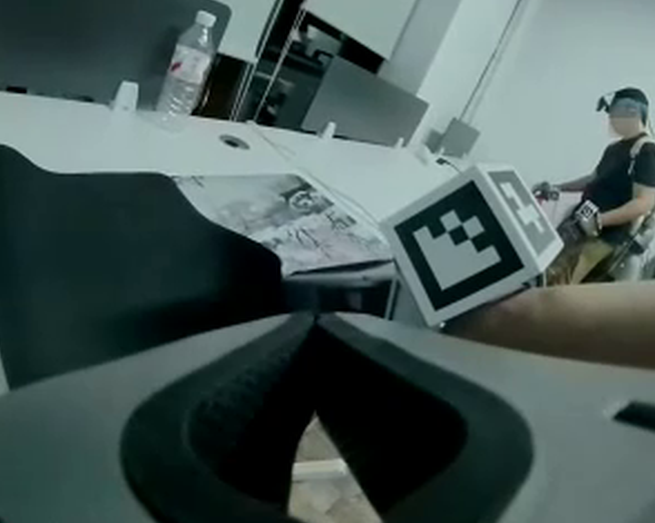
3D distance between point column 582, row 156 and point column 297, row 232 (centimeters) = 279.2
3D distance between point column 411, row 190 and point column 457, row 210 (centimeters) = 82.0
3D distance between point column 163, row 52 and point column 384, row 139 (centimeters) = 99.4
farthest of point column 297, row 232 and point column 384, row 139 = point column 384, row 139
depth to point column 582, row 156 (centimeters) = 223.2
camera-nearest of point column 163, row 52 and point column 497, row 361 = point column 497, row 361
